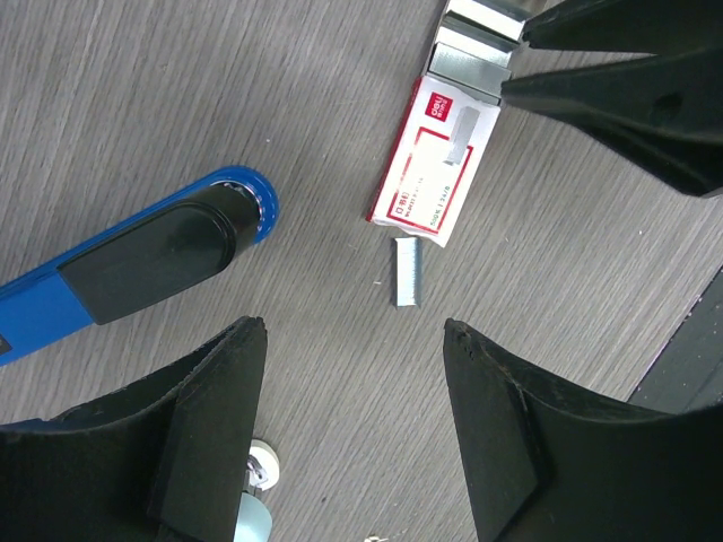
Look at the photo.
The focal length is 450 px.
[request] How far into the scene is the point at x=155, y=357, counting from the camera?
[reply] Maybe 22cm.
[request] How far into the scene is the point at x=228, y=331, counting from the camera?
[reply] Maybe 13cm.
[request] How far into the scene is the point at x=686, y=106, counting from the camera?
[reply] Maybe 10cm.
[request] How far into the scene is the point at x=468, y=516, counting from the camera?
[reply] Maybe 28cm.
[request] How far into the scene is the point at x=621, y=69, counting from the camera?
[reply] Maybe 12cm.
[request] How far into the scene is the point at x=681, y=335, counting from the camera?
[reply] Maybe 26cm.
